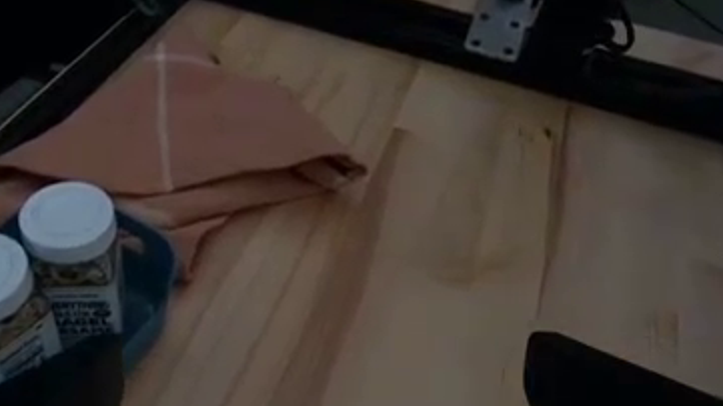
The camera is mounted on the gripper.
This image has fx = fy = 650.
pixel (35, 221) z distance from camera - 29.2 centimeters
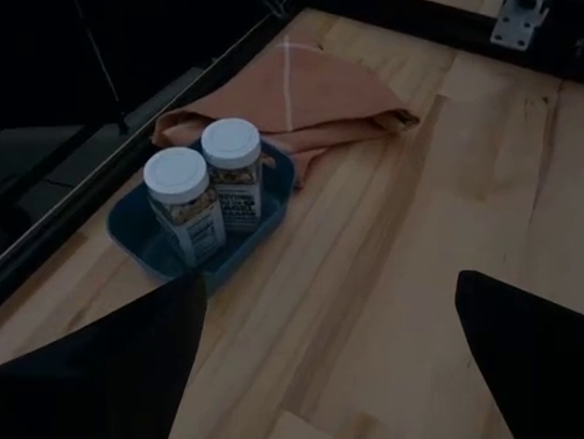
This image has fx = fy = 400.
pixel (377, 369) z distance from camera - 31.6 centimeters
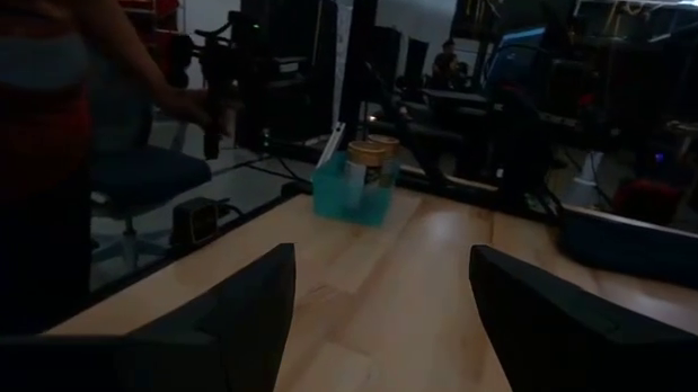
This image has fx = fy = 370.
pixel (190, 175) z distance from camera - 154.3 centimeters
